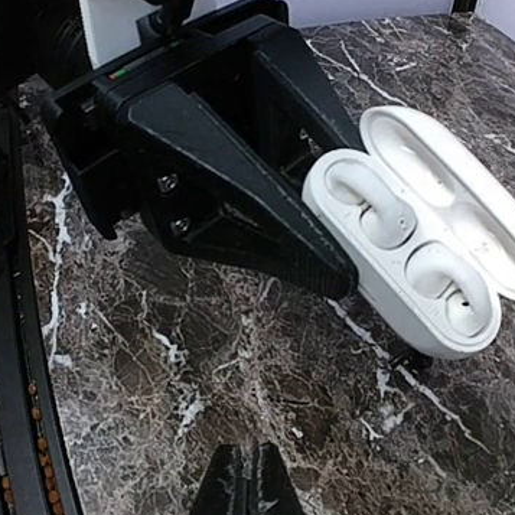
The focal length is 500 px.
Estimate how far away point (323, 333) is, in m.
0.32
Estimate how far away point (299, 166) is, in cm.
18.2
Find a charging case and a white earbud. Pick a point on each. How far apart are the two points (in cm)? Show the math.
Charging case: at (473, 251), depth: about 11.9 cm
White earbud: at (390, 219), depth: about 11.8 cm
Difference in the image plane: about 2.5 cm
Depth difference = 11.9 - 11.8 = 0.1 cm
Straight-line distance = sqrt(difference in the image plane^2 + depth difference^2) = sqrt(2.5^2 + 0.1^2) = 2.5 cm
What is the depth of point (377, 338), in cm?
32.1
